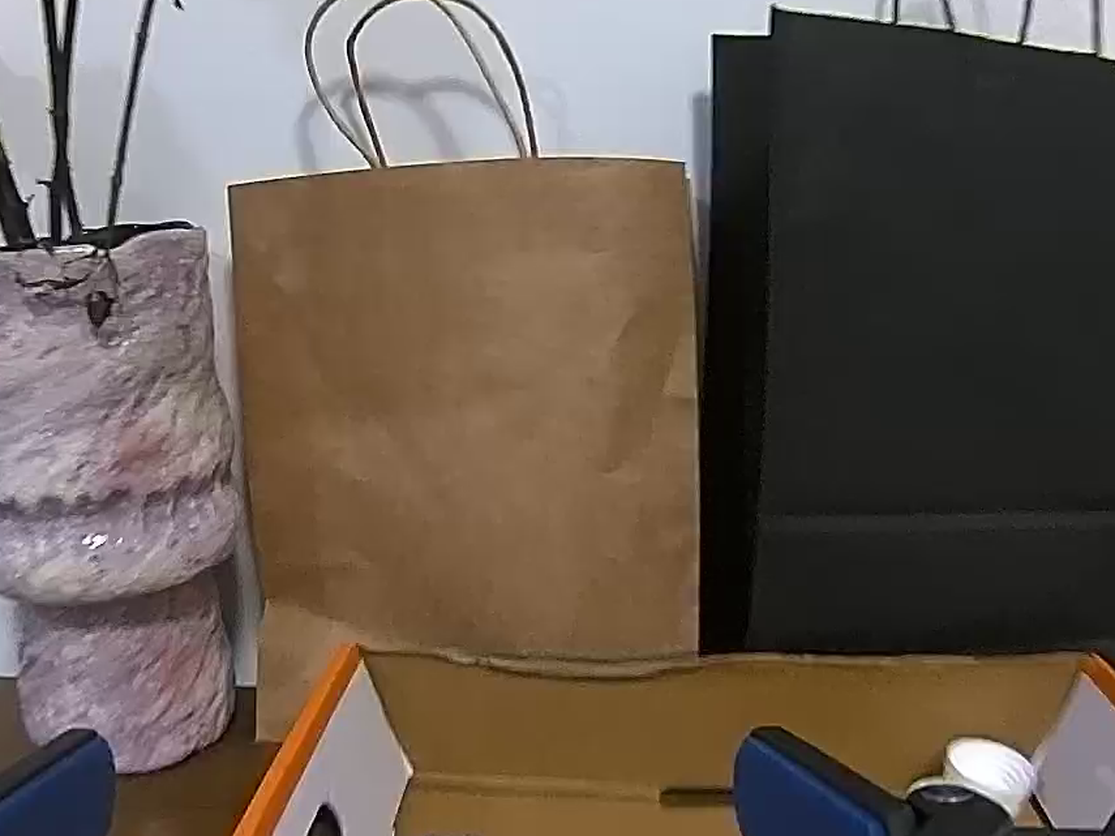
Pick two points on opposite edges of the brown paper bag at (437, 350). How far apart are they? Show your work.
Actual size ≈ 20.8 cm
Edges: (239, 362), (694, 336)
Size in pixels = √((694 - 239)² + (362 - 336)²) = 456 px
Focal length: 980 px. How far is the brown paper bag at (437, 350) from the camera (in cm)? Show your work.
Depth = focal length · actual size / size in pixels = 980 · 20.8 / 456 = 44.7 cm
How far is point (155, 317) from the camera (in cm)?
38.0
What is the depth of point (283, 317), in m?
0.436
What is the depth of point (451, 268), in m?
0.411
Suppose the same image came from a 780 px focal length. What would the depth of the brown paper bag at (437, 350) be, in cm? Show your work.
Depth = focal length · actual size / size in pixels = 780 · 20.8 / 456 = 35.6 cm
